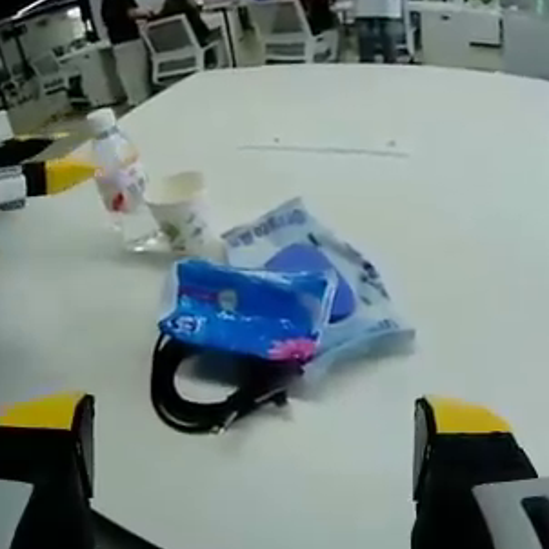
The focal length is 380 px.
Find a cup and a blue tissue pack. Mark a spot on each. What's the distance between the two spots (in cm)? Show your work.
Cup: pixel (179, 219), depth ≈ 40.0 cm
Blue tissue pack: pixel (262, 313), depth ≈ 30.8 cm
Offset across the image ≈ 11.7 cm
Depth offset = 40.0 - 30.8 = 9.2 cm
Total distance = √(offset across the image² + depth offset²) = √(11.7² + 9.2²) = 14.9 cm
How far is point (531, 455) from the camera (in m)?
0.187
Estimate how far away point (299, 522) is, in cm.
19.8
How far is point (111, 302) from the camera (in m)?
0.401
